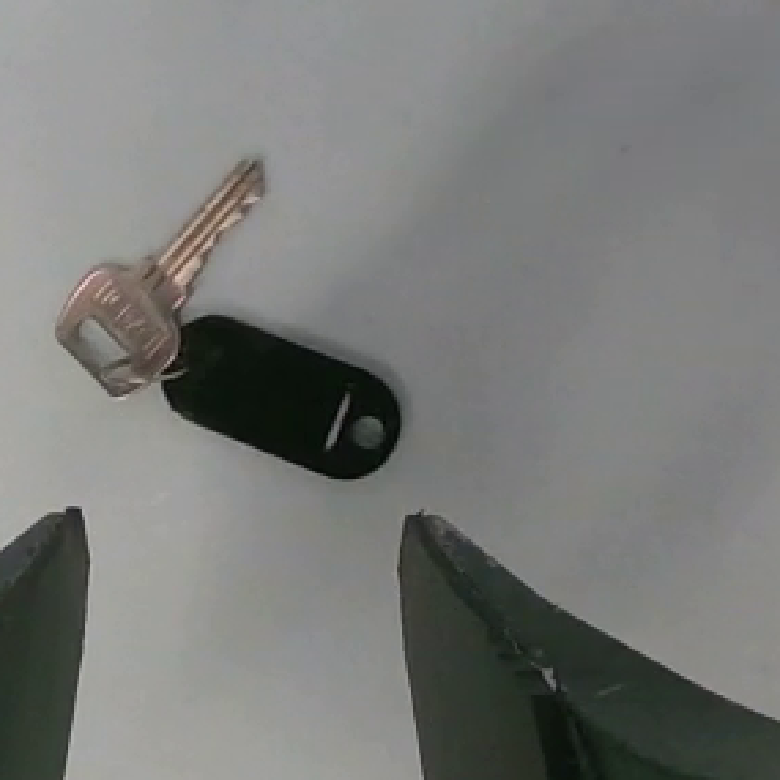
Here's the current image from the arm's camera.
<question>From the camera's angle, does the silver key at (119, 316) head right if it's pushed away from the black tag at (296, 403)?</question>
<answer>no</answer>
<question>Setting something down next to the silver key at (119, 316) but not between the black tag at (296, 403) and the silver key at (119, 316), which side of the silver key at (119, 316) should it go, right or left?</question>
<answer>left</answer>
